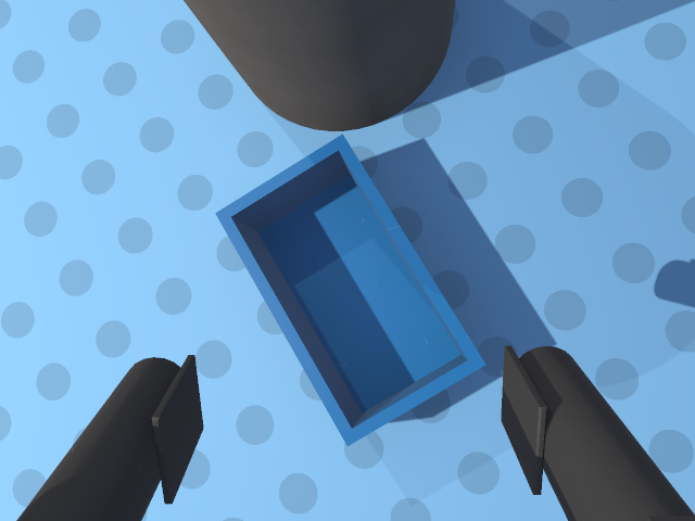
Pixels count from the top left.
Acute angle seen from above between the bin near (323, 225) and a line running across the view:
59 degrees
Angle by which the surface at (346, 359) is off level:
0 degrees
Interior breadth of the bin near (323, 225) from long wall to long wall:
0.061 meters
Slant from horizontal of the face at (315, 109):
90 degrees
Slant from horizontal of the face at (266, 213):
90 degrees
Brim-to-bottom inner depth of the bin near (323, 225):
0.047 meters
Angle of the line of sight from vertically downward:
9 degrees
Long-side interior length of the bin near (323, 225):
0.116 meters
